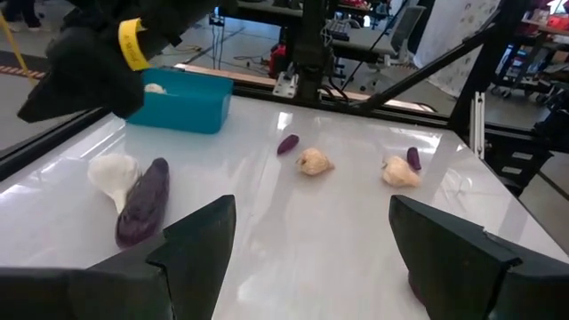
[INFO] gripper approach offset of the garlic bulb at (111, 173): 0.21 m
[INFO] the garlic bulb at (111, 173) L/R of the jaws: left
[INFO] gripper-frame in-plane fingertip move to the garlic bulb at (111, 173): 0.21 m to the left and 0.07 m down
